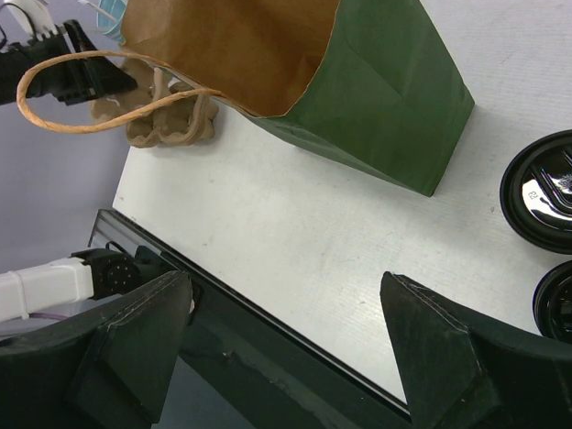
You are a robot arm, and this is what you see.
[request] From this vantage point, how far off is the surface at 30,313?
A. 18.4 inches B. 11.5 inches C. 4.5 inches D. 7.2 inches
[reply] A
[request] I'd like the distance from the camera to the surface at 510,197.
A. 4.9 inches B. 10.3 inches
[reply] B
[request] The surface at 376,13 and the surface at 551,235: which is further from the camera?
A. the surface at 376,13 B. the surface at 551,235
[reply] B
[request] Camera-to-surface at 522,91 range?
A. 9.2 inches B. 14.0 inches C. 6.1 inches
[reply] B
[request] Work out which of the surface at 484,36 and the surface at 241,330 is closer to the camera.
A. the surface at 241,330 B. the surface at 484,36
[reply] B
